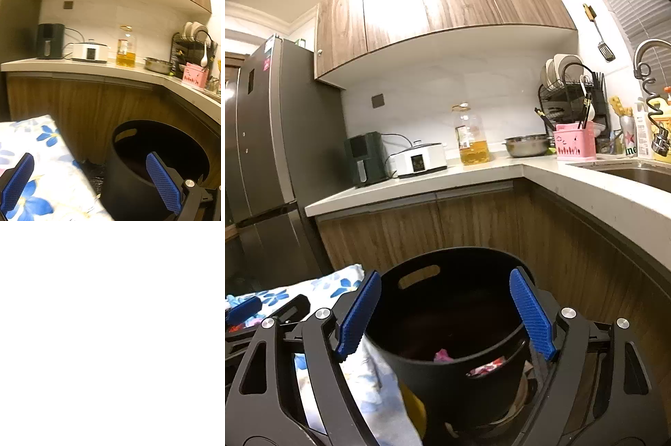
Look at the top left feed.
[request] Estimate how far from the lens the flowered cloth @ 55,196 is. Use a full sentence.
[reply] Seen from the camera, the flowered cloth @ 55,196 lies at a depth of 7.4 inches.
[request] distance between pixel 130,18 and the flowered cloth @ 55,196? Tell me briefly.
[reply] Straight-line distance, pixel 130,18 to the flowered cloth @ 55,196: 54.6 inches.
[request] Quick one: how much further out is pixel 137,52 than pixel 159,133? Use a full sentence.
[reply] The offset in depth of pixel 137,52 relative to pixel 159,133 is 33.9 inches.
